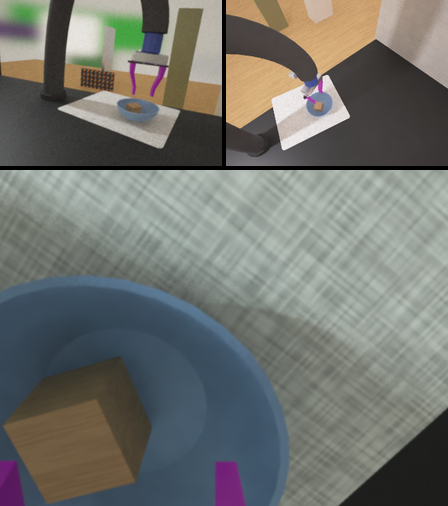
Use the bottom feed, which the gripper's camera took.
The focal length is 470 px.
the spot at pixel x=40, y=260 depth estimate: 0.171 metres
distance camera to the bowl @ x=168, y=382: 0.184 metres
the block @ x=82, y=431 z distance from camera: 0.152 metres
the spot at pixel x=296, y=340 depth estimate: 0.180 metres
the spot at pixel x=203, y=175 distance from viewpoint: 0.158 metres
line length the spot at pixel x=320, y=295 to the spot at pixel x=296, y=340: 0.019 metres
